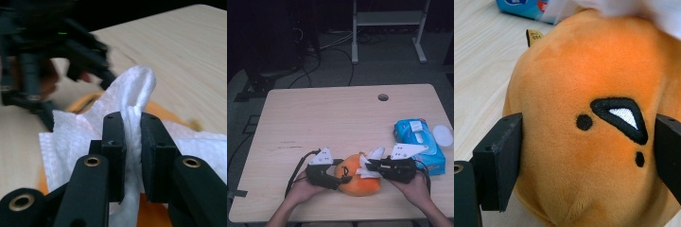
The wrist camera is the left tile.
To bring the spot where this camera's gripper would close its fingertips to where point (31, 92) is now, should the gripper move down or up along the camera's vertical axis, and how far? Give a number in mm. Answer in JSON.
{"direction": "up", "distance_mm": 24}

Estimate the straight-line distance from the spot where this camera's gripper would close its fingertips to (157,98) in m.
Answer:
0.197

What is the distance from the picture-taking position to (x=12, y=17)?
0.574 ft

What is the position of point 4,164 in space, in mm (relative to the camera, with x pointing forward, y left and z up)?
(239, 129, -60)

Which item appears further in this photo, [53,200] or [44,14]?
[44,14]

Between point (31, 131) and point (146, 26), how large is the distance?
392 millimetres

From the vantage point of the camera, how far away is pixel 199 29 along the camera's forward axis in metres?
0.469

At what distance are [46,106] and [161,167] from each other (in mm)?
115

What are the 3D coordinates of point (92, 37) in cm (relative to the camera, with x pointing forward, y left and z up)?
(20.9, 2.2, 7.7)

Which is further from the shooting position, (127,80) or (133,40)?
(133,40)

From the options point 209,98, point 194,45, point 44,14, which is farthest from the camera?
point 194,45

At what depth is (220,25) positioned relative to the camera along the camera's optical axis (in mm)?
479

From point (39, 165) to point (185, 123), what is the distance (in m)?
0.183

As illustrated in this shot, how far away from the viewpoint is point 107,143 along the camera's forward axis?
74mm

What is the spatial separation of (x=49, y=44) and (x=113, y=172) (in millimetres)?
156

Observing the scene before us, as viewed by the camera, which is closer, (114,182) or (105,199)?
(105,199)

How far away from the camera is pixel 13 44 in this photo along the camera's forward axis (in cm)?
17.7

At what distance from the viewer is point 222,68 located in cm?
34.4

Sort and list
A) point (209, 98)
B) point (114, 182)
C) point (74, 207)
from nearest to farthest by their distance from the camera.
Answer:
point (74, 207) < point (114, 182) < point (209, 98)

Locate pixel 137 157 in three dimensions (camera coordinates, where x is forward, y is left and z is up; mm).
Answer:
(93, -11, -20)

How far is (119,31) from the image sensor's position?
501 millimetres

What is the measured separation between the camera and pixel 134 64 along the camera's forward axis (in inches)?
14.86

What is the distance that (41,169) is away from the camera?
0.746 ft

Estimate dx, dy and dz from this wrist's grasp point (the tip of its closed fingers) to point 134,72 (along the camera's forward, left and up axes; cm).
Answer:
(3.0, -0.8, 3.5)

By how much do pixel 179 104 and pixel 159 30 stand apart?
271 millimetres

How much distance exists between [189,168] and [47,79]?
0.203m

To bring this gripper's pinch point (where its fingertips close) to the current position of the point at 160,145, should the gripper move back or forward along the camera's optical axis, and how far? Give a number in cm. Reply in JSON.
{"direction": "back", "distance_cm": 3.8}
